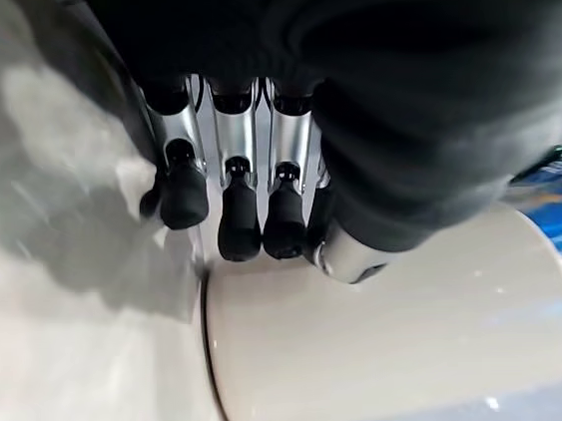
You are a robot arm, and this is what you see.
pixel (16, 34) camera range = 63mm
pixel (378, 221) depth value = 73mm
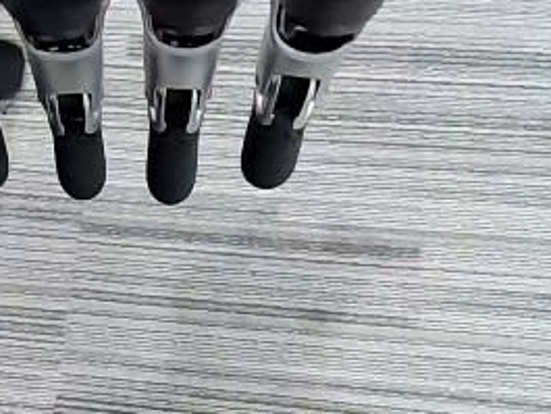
pixel (296, 269) camera range = 633mm
pixel (543, 408) depth value = 612mm
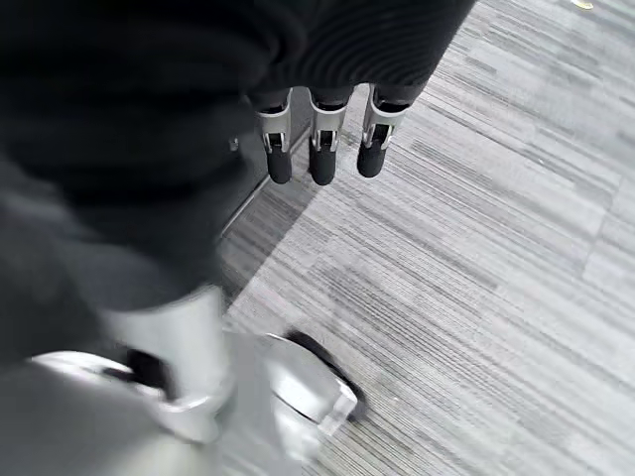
pixel (130, 351) camera range = 129mm
pixel (414, 147) depth value = 717mm
